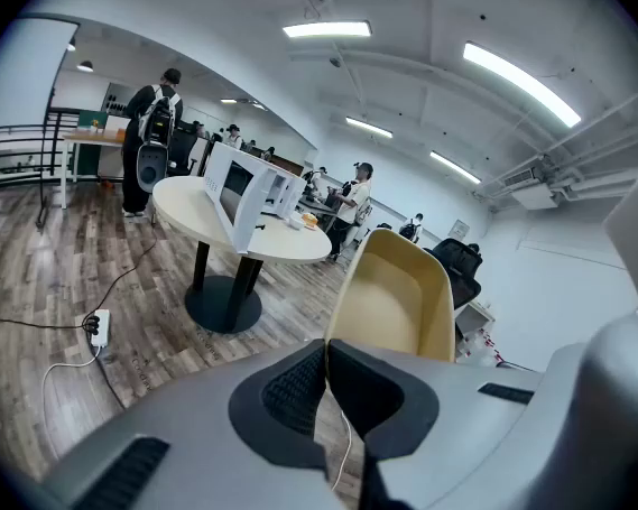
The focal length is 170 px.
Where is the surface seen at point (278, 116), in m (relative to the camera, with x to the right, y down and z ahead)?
(-0.907, -3.091, 3.111)

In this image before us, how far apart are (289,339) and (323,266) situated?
146.5 centimetres

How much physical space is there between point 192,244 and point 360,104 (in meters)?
4.41

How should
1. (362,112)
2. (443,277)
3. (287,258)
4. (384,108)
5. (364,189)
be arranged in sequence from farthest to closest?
(362,112) > (384,108) > (364,189) > (287,258) > (443,277)

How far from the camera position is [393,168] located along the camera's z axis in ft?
14.07

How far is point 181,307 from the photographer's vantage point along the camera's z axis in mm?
886

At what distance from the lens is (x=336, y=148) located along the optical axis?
15.592 ft

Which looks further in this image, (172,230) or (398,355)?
(172,230)

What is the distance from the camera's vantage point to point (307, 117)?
12.215 feet

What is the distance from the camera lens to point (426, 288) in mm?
174

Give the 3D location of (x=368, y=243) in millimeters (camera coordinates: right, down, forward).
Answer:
(53, -12, 179)

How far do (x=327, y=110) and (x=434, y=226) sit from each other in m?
4.48

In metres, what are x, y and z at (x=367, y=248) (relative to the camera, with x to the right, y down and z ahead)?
(0.053, -0.008, 0.183)

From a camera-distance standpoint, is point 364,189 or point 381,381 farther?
point 364,189

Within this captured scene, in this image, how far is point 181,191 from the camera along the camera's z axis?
0.61 meters

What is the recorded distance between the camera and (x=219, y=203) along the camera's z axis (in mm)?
573

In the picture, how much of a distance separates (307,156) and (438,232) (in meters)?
4.63

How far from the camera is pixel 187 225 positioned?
0.43 meters

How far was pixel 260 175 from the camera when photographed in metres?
0.36

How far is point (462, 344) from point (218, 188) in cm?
346.1

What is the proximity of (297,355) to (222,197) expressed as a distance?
63.4 centimetres

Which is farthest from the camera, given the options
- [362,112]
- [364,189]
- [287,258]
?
[362,112]

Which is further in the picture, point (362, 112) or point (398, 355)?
point (362, 112)
